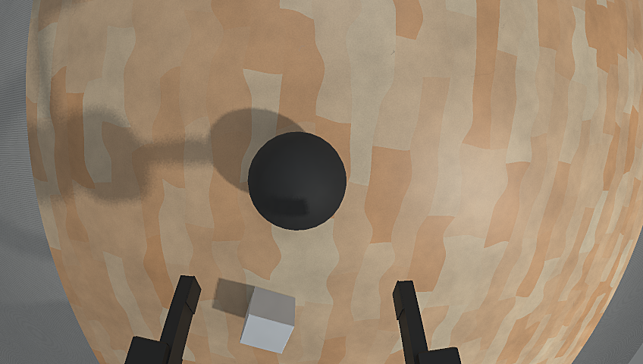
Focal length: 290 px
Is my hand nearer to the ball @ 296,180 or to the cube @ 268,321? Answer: The ball
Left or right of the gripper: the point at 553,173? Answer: Right
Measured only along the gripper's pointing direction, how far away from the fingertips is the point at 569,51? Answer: Around 17.4 cm
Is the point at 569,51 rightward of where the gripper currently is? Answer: Yes
